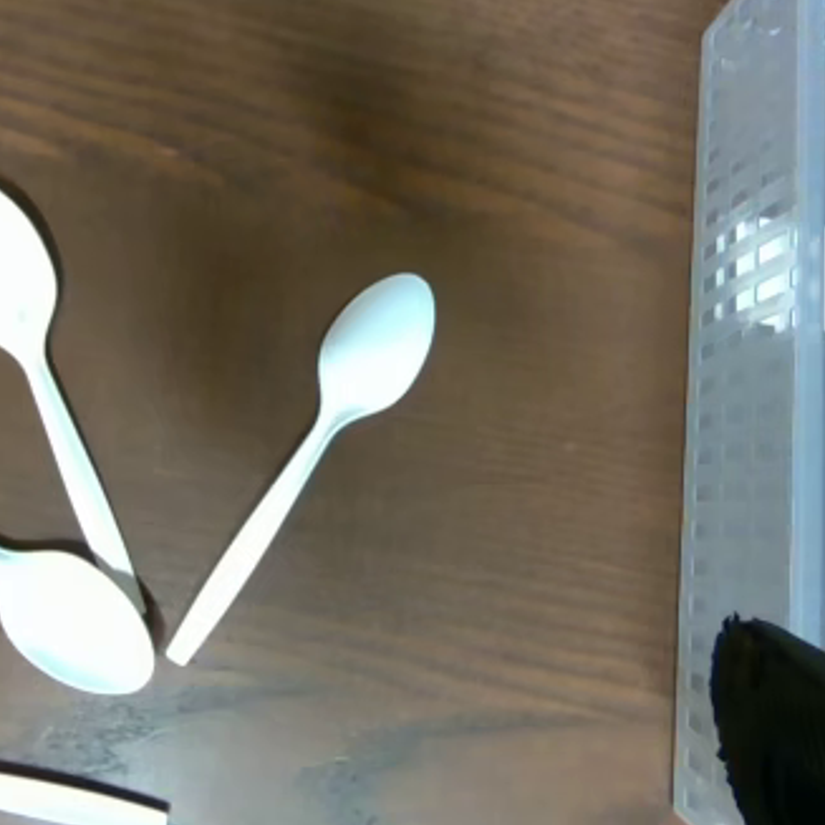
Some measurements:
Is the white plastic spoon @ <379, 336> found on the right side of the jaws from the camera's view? yes
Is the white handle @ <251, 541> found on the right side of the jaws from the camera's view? no
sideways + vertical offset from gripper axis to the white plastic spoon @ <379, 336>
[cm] right by 2.2; down by 5.3
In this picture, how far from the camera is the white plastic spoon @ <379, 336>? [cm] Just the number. 31.4
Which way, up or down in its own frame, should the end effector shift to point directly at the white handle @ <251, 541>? down
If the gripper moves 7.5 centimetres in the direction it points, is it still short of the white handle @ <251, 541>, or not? yes
